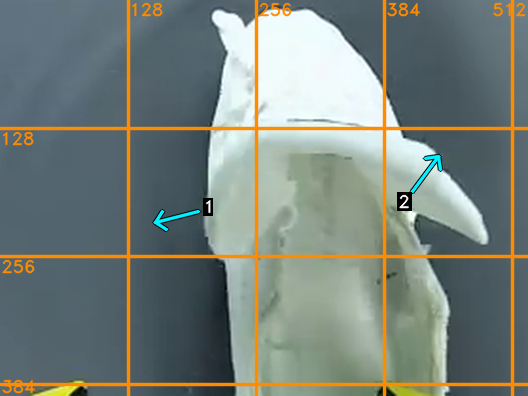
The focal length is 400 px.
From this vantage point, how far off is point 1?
0.23 metres
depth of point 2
0.25 metres
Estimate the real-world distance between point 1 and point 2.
0.18 metres
